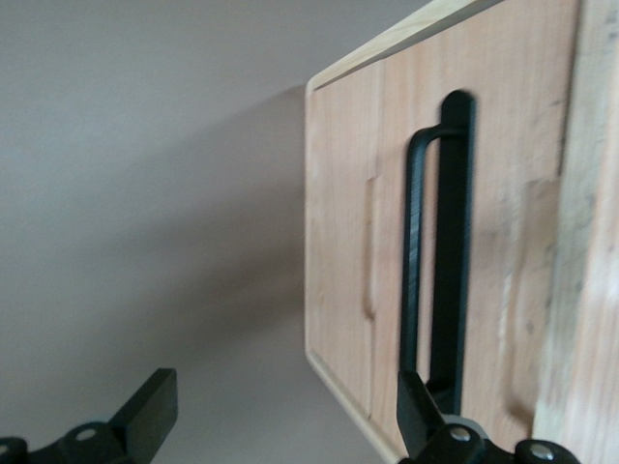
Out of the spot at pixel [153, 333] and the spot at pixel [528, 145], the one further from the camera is the spot at pixel [153, 333].
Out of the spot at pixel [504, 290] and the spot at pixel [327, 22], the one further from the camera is the spot at pixel [327, 22].
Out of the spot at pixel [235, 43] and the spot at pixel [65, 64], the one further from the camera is the spot at pixel [235, 43].
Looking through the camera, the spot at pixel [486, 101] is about 172 mm away.
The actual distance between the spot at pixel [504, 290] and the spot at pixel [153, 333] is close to 369 mm.
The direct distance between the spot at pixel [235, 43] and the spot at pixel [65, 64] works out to 164 mm.
